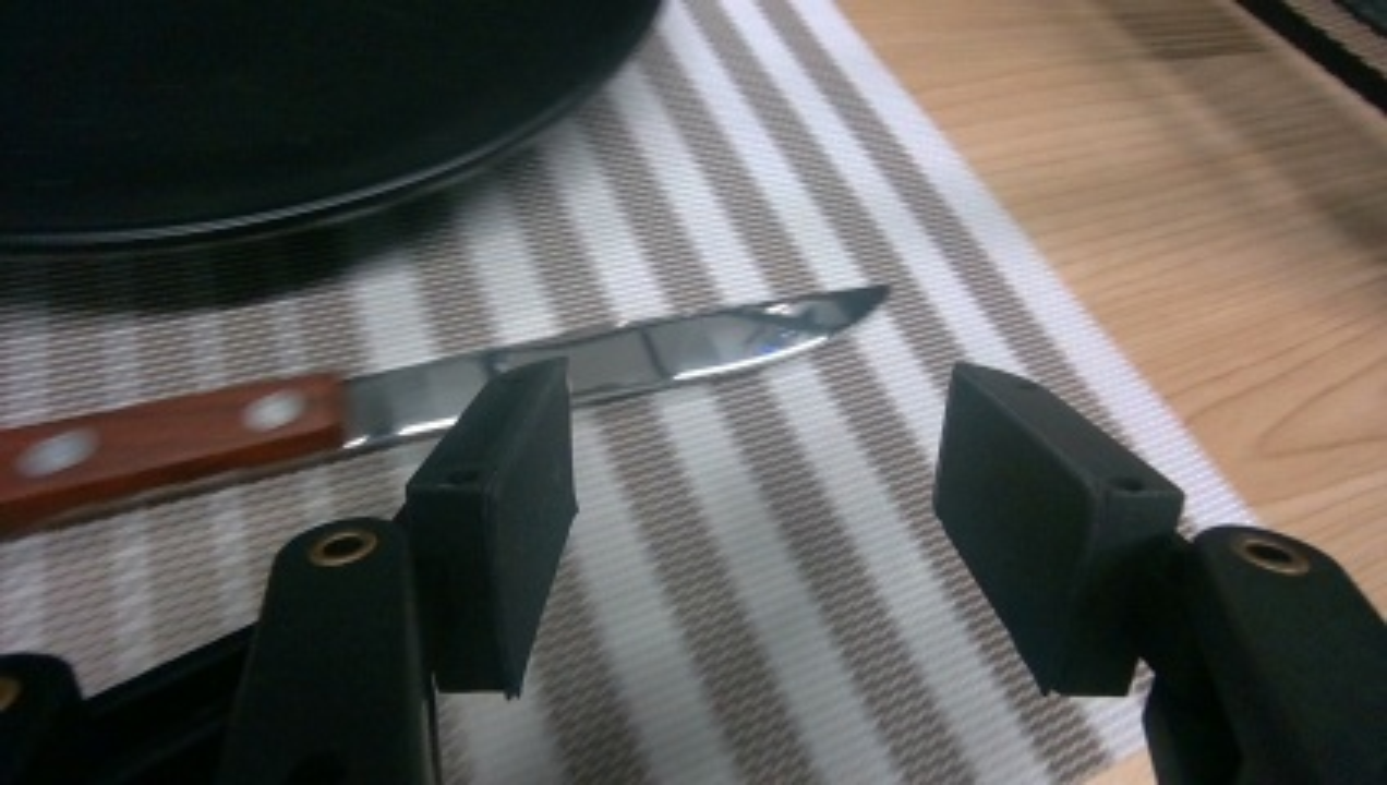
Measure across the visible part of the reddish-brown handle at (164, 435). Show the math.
True size ≈ 1.2 cm
Endpoints: (156, 404), (177, 483)
Size in the image = √((177 - 156)² + (483 - 404)²) = 82 px
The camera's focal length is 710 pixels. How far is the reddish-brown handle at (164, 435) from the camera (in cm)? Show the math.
Depth = focal length · true size / size in the image = 710 · 1.2 / 82 = 10.4 cm
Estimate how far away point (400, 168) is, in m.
0.12
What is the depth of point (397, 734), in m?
0.05
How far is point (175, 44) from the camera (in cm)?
14.9
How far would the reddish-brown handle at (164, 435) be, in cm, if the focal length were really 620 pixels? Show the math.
Depth = focal length · true size / size in the image = 620 · 1.2 / 82 = 9.1 cm
